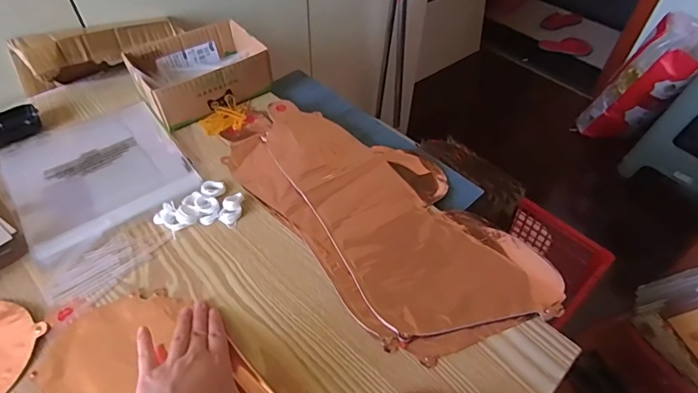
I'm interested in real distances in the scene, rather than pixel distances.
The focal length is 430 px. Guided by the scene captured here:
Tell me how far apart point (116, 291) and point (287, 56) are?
26.96 inches

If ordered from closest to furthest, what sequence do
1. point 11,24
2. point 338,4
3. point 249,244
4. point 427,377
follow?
point 427,377
point 249,244
point 11,24
point 338,4

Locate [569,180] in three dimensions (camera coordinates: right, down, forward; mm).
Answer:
(997, -73, 1958)

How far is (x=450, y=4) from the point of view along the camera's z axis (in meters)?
2.147

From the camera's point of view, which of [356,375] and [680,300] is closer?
[356,375]

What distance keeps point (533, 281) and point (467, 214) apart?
4.61 inches

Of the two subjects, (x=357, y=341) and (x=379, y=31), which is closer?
(x=357, y=341)

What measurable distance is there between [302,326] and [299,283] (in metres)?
0.049

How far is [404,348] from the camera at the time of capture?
43.1 cm

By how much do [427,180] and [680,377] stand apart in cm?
54.9

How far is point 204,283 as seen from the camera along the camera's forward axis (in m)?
0.475

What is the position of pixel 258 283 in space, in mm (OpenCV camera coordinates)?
(-100, 96, 477)

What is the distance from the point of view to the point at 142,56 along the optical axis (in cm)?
66.2

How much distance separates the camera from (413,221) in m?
0.530

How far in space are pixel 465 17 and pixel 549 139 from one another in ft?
2.465

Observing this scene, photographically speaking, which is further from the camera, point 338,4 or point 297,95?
point 338,4

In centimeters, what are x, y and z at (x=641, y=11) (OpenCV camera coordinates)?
(116.1, -73.5, 171.7)

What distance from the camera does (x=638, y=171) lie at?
169.8cm

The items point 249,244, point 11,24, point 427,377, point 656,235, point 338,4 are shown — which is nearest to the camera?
point 427,377

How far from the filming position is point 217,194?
55.0cm

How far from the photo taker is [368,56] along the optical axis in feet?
4.192

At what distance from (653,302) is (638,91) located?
120.7 cm

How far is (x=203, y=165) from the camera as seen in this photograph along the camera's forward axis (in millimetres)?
592
